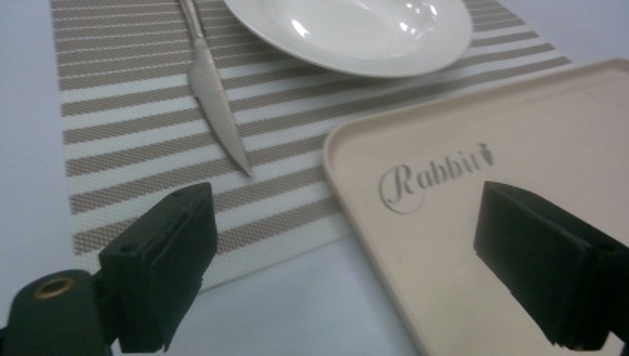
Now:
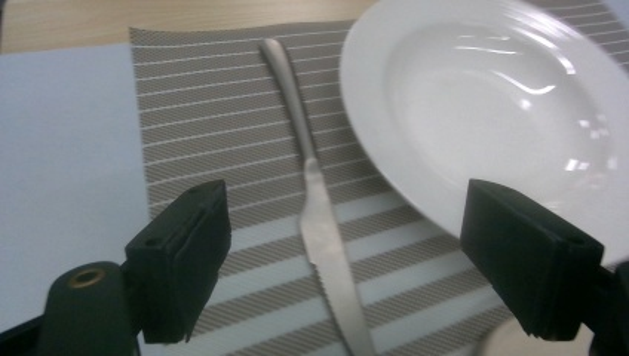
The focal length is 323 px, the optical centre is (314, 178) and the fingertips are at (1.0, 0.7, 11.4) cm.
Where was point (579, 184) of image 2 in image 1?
[409, 40]
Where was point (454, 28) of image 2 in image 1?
out of view
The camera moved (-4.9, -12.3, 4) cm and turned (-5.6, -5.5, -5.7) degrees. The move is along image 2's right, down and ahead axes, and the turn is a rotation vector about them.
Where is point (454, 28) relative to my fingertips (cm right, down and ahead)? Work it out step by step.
Match in image 1: out of view, so can't triangulate
Estimated depth ≈ 24.0 cm
Right of the camera = (x - centre x) × depth / focal length = (454 - 314) × 24.0 / 323 = 10.4 cm
Down from the camera = (y - centre y) × depth / focal length = (28 - 178) × 24.0 / 323 = -11.1 cm
Offset = (right, down, depth) - fingertips = (10.4, -11.1, 24.0) - (1.0, 0.7, 11.4) = (9.4, -11.8, 12.6) cm
Between the fingers? no
